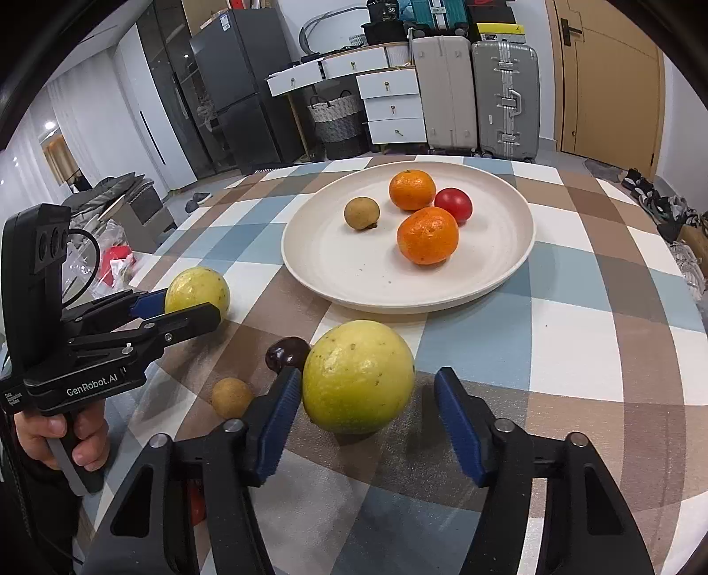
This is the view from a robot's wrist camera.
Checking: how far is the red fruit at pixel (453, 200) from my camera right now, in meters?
0.192 m
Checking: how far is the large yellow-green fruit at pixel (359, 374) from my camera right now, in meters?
0.097 m
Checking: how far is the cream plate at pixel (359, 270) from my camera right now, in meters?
0.196 m
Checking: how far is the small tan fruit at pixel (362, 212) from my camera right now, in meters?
0.212 m
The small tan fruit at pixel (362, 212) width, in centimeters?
2.9 cm
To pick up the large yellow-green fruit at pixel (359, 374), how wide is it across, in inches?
1.8 in
